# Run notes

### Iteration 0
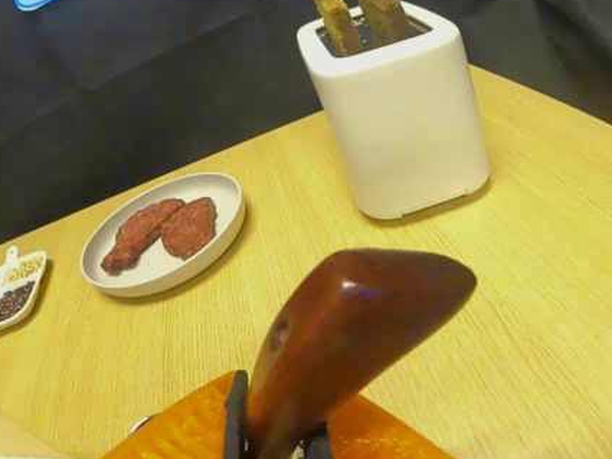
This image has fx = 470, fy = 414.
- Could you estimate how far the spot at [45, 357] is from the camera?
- ~392 mm
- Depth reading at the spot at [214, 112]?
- ~720 mm
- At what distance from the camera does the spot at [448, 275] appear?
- ~84 mm
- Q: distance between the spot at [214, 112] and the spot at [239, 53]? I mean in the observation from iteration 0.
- ~118 mm
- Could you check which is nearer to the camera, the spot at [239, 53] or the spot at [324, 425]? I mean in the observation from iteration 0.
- the spot at [324, 425]

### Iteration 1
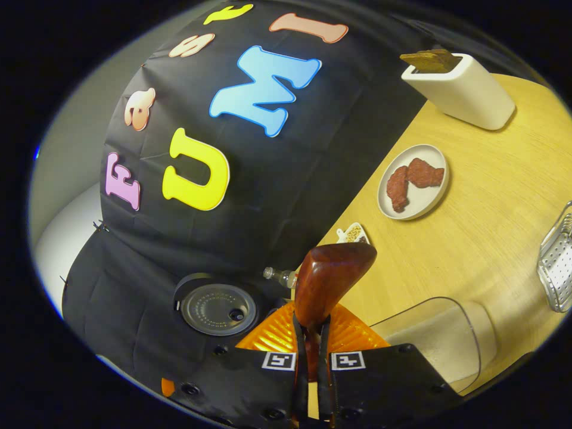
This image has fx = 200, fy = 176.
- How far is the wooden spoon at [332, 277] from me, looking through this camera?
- ~79 mm
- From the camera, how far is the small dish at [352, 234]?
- ~549 mm
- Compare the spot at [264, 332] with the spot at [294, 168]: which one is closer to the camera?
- the spot at [264, 332]
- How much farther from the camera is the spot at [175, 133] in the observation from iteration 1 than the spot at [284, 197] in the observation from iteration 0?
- 100 mm
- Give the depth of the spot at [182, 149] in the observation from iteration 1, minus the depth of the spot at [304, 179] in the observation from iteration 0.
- 109 mm
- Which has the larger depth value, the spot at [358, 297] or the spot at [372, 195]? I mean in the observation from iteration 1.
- the spot at [372, 195]
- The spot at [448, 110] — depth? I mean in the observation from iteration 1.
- ~247 mm
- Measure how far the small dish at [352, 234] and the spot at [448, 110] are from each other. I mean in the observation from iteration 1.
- ~486 mm
